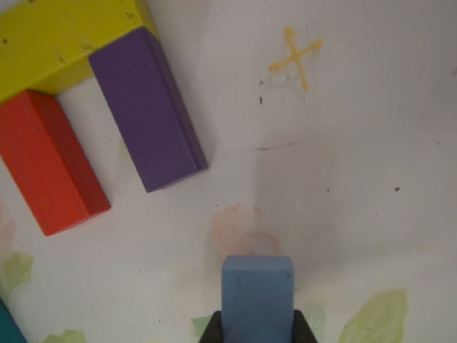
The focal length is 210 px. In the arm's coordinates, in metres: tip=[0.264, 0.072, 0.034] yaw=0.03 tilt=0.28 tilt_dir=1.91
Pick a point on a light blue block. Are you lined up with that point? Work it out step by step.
Light blue block: at (257, 288)
Where the gripper would land: (258, 316)
Offset right in the picture ≈ 0.001 m
Offset up in the picture ≈ 0.023 m
Picture right, in the arm's axes = (cos(yaw), sin(yaw)) = (cos(0.03), sin(0.03)) = (1.000, 0.030)
Picture up, in the arm's axes = (-sin(yaw), cos(yaw)) = (-0.030, 1.000)
Move = offset right × picture right + offset up × picture up = 0.001 × (1.000, 0.030) + 0.023 × (-0.030, 1.000) = (0.000, 0.023) m
Target = tip + move = (0.264, 0.072) + (0.000, 0.023) = (0.264, 0.095) m
Length of the move = √(0.000² + 0.023²) = 0.023 m
Lined up (within 0.02 m)? 0.023 ≥ 0.02, so no
